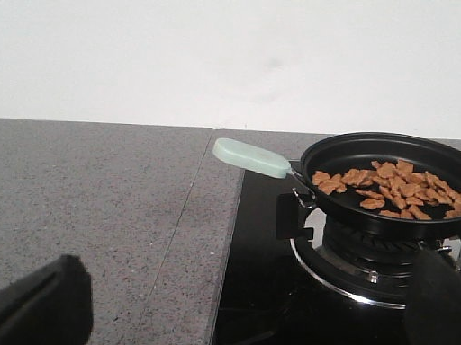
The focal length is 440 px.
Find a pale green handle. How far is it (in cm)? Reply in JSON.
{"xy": [240, 154], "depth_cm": 34.6}
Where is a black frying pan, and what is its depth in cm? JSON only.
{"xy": [335, 154], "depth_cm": 44.9}
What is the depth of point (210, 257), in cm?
42.4
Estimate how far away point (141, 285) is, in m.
0.390
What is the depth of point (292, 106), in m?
0.654
